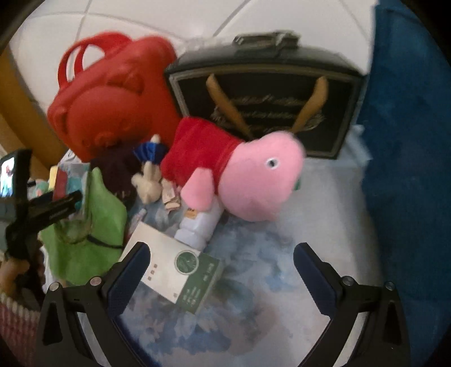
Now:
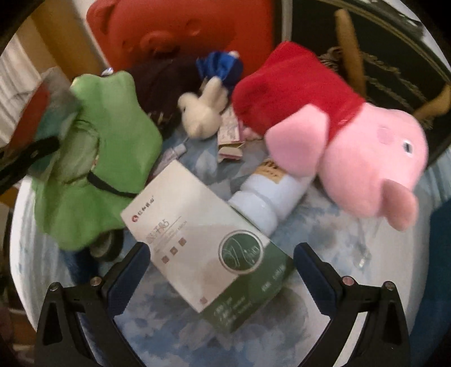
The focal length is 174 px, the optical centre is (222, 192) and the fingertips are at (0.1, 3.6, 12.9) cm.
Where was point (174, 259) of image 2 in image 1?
[153, 276]
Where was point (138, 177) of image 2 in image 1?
[118, 235]
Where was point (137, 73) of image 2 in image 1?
[100, 166]
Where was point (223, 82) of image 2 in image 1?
[154, 161]
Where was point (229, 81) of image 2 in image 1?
[158, 159]
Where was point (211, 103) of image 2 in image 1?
[150, 177]
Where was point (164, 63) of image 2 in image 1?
[114, 155]
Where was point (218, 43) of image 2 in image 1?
[143, 132]
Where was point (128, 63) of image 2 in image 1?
[90, 157]
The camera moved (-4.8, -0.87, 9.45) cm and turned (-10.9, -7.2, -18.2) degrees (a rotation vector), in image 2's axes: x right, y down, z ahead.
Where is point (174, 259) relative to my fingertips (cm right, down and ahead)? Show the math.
Same point in image 1: (153, 276)
Lens distortion: too large to triangulate
Estimated depth ≈ 11.6 cm
Right of the camera ≈ -3.5 cm
Down from the camera ≈ 4.9 cm
From the fingertips = (right, down, depth) - fingertips = (-3.5, 4.9, 11.6) - (0.1, 3.6, 12.9) = (-3.6, 1.3, -1.3) cm
If I closed now, would that point be between the fingertips? maybe
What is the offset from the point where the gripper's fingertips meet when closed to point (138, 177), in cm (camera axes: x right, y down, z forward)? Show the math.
Same point in image 1: (118, 235)
Lens distortion: too large to triangulate
Estimated depth ≈ 16.3 cm
Right of the camera ≈ -8.5 cm
Down from the camera ≈ -1.5 cm
From the fingertips = (right, down, depth) - fingertips = (-8.5, -1.5, 16.3) - (0.1, 3.6, 12.9) = (-8.6, -5.1, 3.4) cm
If I closed now, would that point be between the fingertips? no
